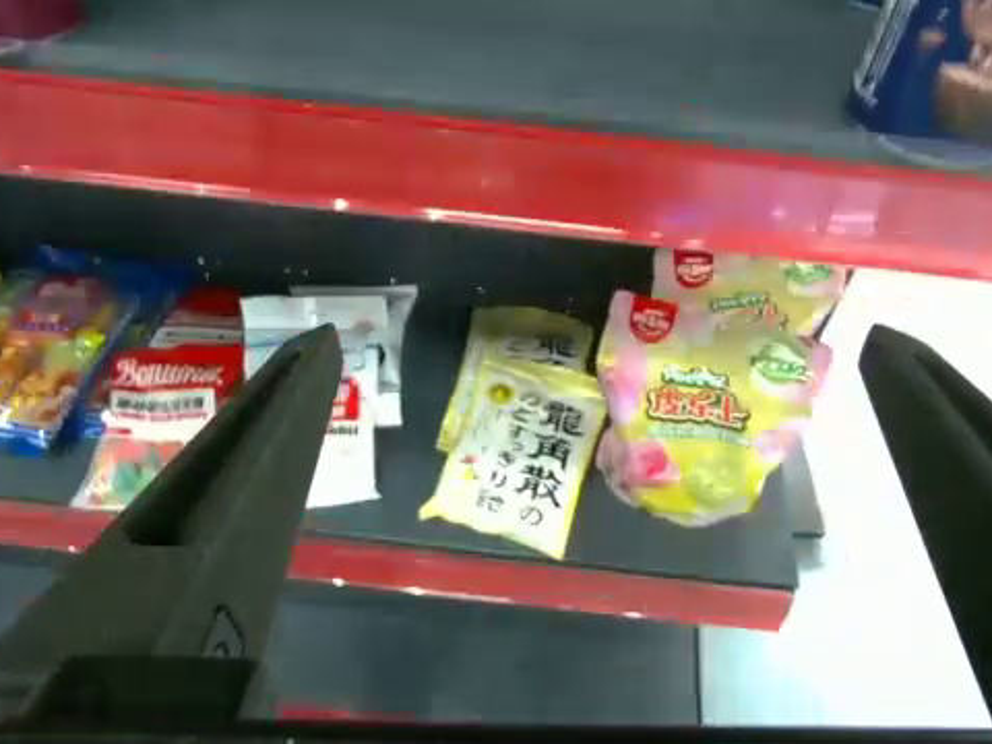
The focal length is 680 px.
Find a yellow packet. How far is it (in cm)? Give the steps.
Location: (517, 463)
Endpoints: (464, 434), (585, 470)
Apparent span = sqrt((585 - 464)^2 + (470 - 434)^2) = 126 px
Actual span ≈ 11.6 cm
Distance from the camera = focal length * actual span / apparent span = 680 * 11.6 / 126 = 62.6 cm
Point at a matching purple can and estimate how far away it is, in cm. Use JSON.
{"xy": [964, 58], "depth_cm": 22.2}
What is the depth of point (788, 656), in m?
1.03
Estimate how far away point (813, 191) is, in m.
0.26
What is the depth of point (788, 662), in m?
1.02
